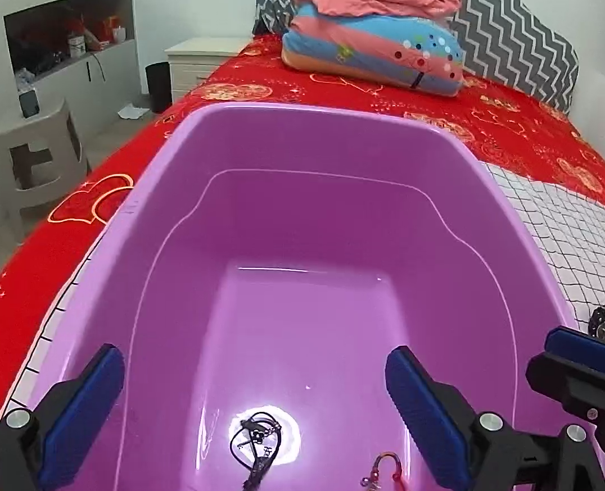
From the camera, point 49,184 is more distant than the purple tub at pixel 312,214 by 63.3 centimeters.
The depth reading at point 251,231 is 37.5 centimeters.
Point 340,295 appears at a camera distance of 38.2 centimeters.
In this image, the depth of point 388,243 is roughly 37.9 centimeters.
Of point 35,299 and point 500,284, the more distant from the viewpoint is point 35,299.
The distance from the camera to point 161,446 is 18.8 centimeters.
